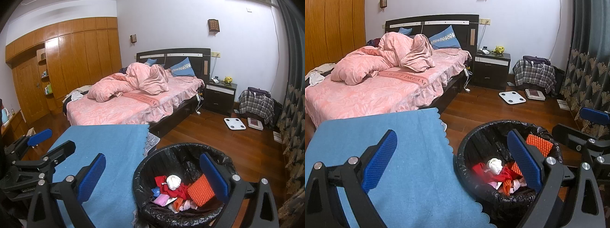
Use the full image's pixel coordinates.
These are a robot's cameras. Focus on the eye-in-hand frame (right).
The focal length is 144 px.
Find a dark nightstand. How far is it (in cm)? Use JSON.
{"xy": [491, 69], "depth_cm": 185.1}
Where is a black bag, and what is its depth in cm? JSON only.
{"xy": [499, 126], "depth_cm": 51.2}
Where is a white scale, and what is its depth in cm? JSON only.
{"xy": [511, 97], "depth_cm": 174.3}
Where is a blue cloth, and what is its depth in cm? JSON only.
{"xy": [405, 149], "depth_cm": 41.3}
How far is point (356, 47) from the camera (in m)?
2.82
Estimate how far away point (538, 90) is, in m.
1.84
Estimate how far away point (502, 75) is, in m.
1.83
